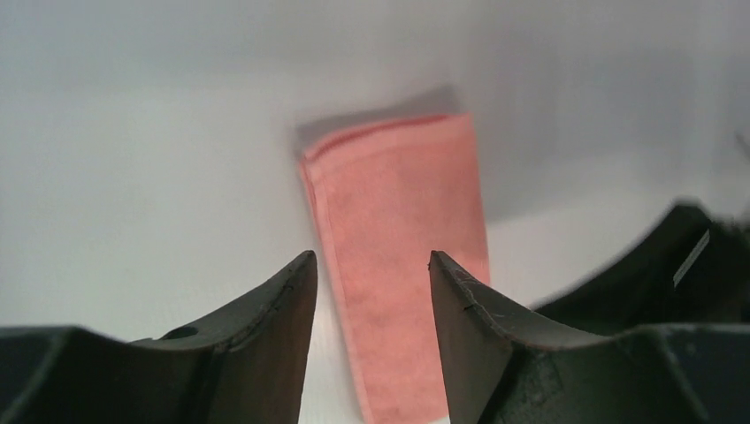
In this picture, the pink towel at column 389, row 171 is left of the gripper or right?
right
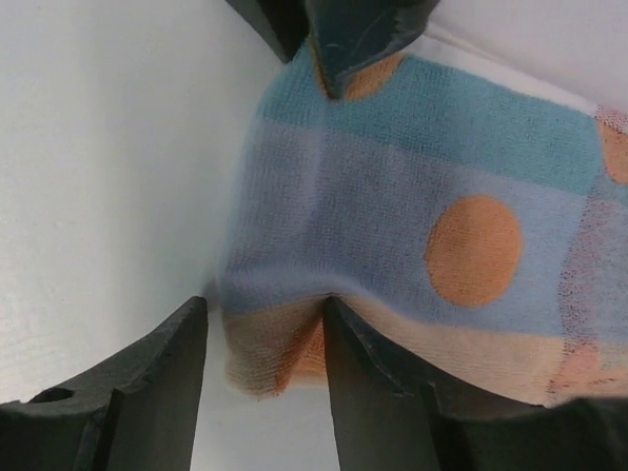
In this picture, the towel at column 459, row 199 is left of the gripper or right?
right
